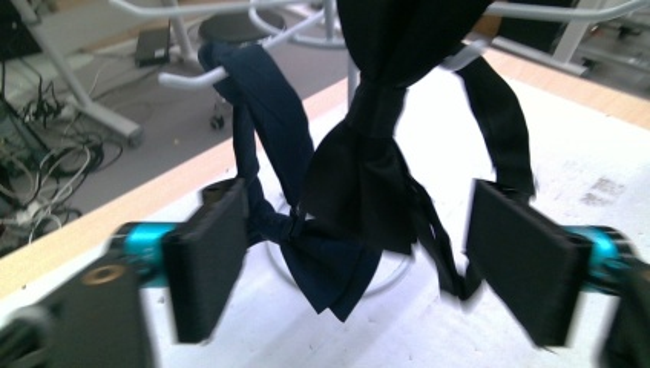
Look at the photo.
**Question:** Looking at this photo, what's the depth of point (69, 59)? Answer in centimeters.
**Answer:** about 196.4 cm

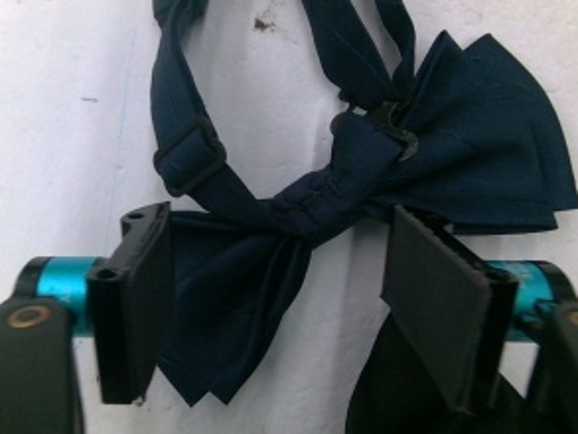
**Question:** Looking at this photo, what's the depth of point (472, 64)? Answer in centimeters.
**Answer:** about 11.0 cm

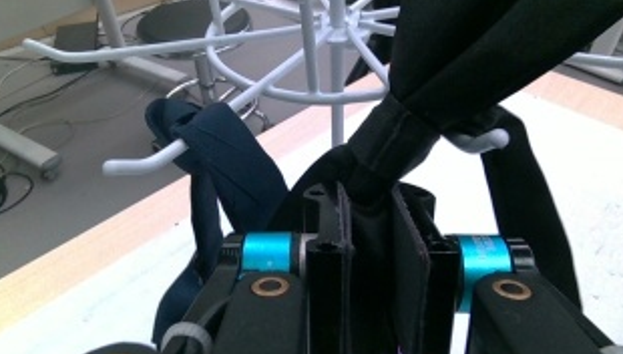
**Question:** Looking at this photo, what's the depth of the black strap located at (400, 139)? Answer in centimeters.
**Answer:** about 8.6 cm

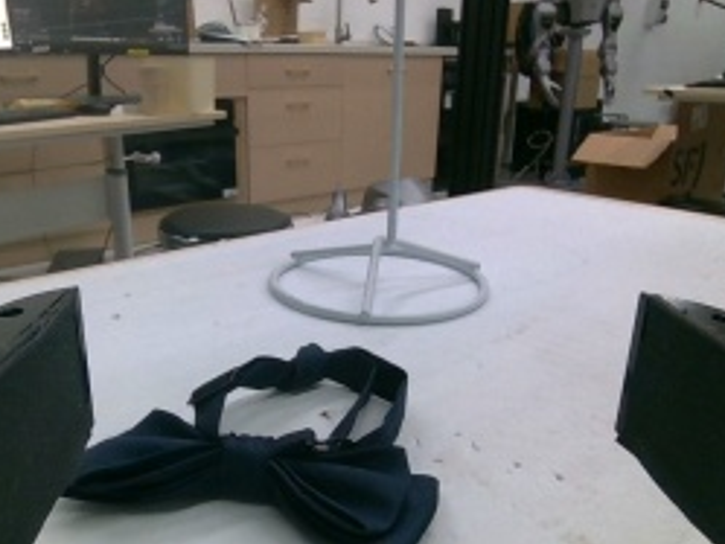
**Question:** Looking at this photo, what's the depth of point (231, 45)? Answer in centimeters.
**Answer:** about 273.4 cm

